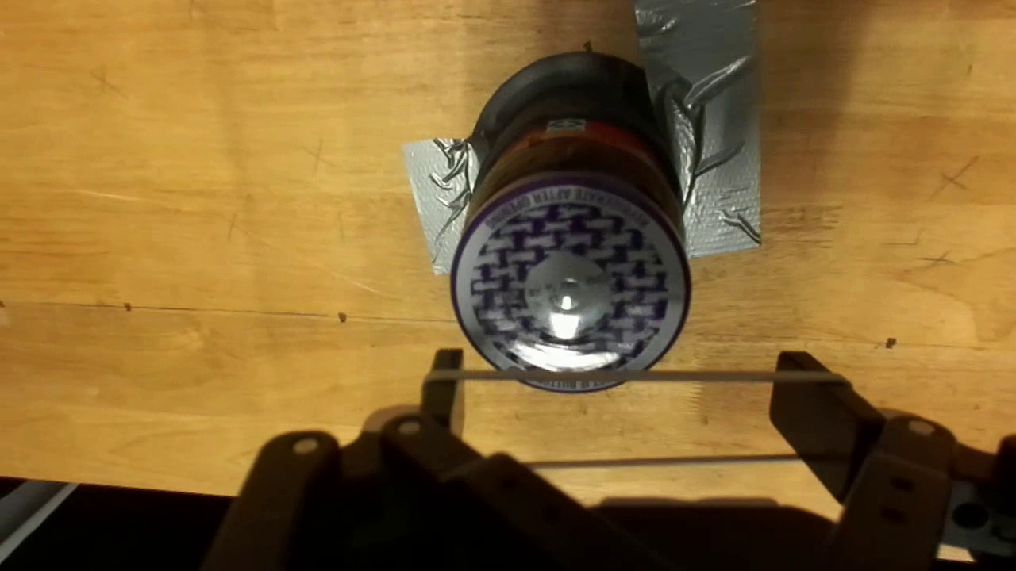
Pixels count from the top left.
Question: In this image, is the lid located at (569, 268) narrower than 10cm? Return JSON.
Answer: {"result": true}

Question: What is the depth value of the lid located at (569, 268)? Give it in centimetres. Return JSON.
Answer: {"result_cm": 16.0}

